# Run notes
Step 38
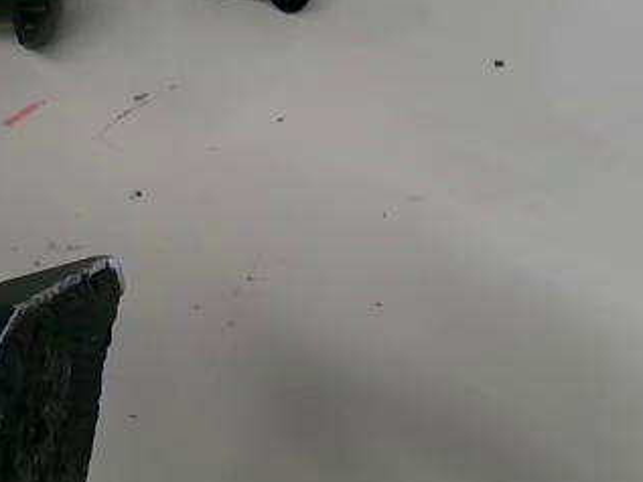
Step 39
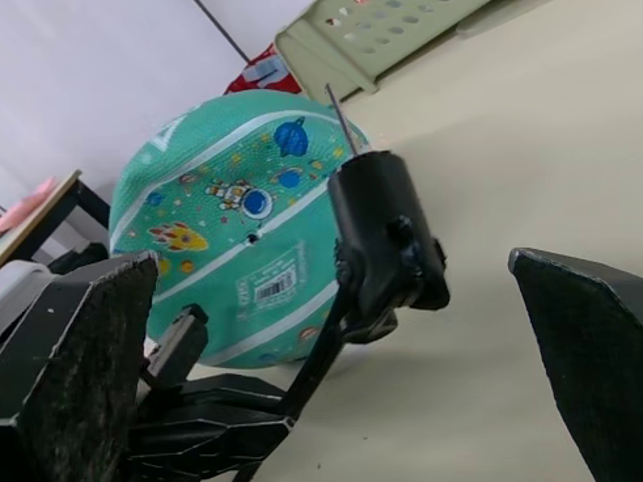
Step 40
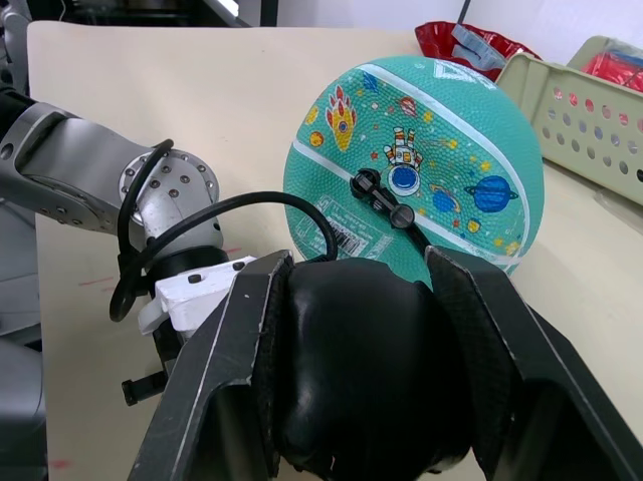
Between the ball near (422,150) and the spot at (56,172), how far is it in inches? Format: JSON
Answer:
{"value_in": 8.0}
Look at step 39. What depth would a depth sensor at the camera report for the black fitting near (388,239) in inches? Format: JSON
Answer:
{"value_in": 4.5}
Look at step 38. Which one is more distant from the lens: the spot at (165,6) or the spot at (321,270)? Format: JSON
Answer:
{"value": "spot at (165,6)"}
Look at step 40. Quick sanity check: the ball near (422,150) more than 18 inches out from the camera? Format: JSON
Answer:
{"value": false}
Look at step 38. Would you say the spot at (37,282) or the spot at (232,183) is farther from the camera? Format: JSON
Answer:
{"value": "spot at (232,183)"}
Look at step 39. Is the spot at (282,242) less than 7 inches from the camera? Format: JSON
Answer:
{"value": false}
